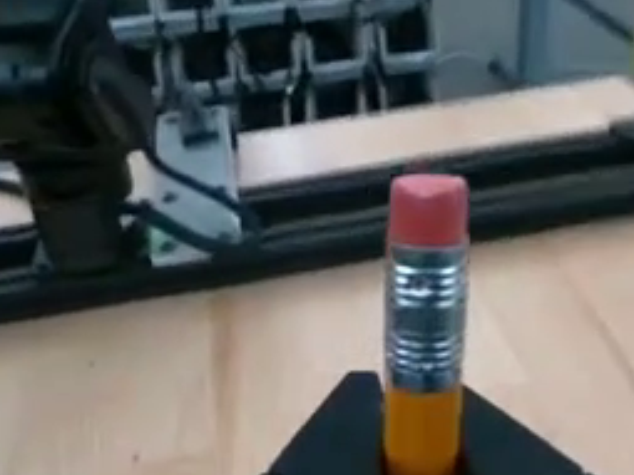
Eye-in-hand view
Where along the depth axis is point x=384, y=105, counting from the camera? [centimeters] 210.1
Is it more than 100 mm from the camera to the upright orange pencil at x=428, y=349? no
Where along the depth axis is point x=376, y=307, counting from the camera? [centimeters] 41.1
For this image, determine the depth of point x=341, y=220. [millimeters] 455
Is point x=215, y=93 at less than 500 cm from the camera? yes
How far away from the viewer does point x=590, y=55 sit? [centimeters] 267.1
